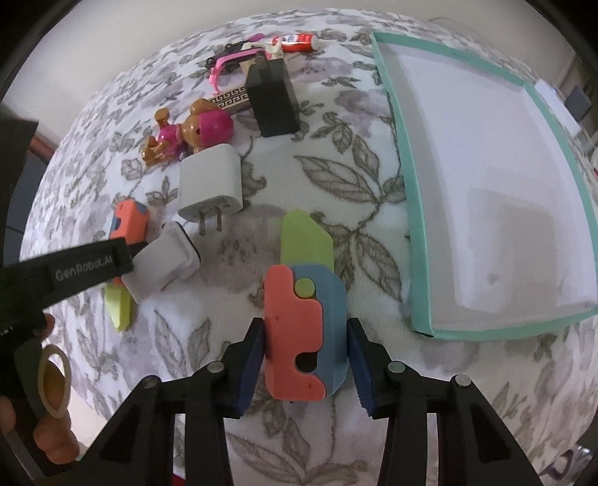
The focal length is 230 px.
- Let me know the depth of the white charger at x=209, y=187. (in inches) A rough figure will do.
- 5 inches.
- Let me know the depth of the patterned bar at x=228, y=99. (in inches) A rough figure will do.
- 6 inches.
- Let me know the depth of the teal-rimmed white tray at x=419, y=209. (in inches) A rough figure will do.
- 4 inches.
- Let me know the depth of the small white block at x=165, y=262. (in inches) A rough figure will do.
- 5 inches.
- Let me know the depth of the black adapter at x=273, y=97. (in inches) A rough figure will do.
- 5 inches.
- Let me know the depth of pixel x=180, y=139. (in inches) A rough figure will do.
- 6 inches.
